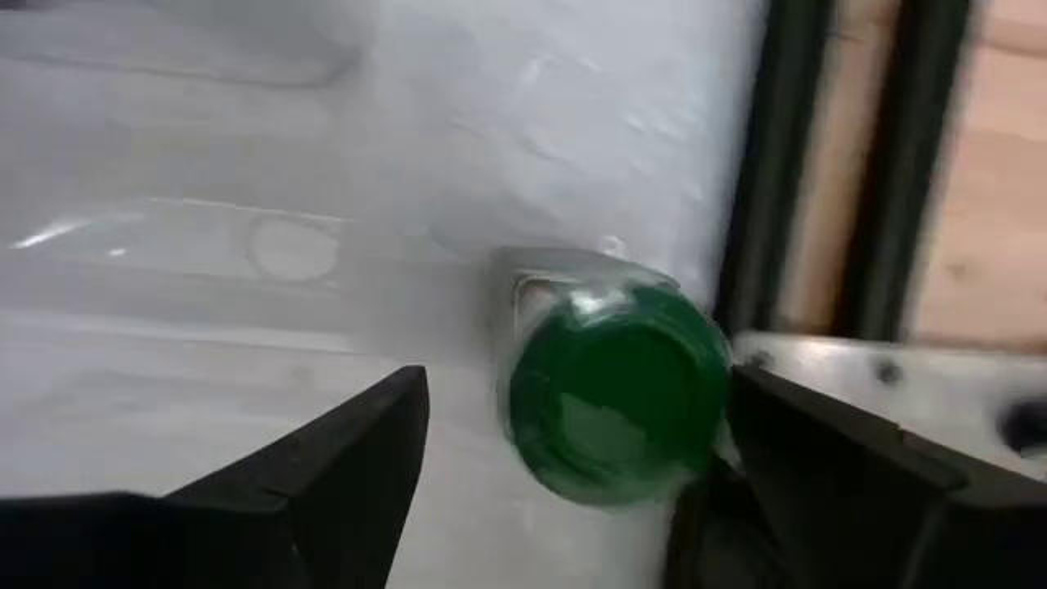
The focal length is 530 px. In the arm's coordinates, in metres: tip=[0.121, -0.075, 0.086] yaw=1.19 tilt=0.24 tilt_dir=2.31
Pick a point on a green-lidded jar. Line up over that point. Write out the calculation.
Green-lidded jar: at (620, 401)
Where the gripper would land: (585, 388)
Error right in the image ~ 0.005 m
Error up in the image ~ 0.001 m
Image right, in the arm's axes = (cos(yaw), sin(yaw)) = (cos(1.19), sin(1.19)) = (0.372, 0.928)
Image up, in the arm's axes = (-sin(yaw), cos(yaw)) = (-0.928, 0.372)
Move = error right * image right + error up * image up = 0.005 * (0.372, 0.928) + 0.001 * (-0.928, 0.372) = (0.001, 0.005) m
Goal = tip + move = (0.121, -0.075) + (0.001, 0.005) = (0.122, -0.070) m
Distance to move = sqrt(0.001**2 + 0.005**2) = 0.005 m
Lined up before moving (within 0.02 m)? 0.005 < 0.02, so yes
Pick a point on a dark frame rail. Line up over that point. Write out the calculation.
Dark frame rail: at (786, 164)
Where the gripper would land: (585, 388)
Error right in the image ~ 0.094 m
Error up in the image ~ 0.055 m
Image right, in the arm's axes = (cos(yaw), sin(yaw)) = (cos(1.19), sin(1.19)) = (0.372, 0.928)
Image up, in the arm's axes = (-sin(yaw), cos(yaw)) = (-0.928, 0.372)
Move = error right * image right + error up * image up = 0.094 * (0.372, 0.928) + 0.055 * (-0.928, 0.372) = (-0.016, 0.108) m
Goal = tip + move = (0.121, -0.075) + (-0.016, 0.108) = (0.105, 0.033) m
Distance to move = sqrt((-0.016)**2 + 0.108**2) = 0.109 m
Lined up before moving (within 0.02 m)? 0.109 >= 0.02, so no
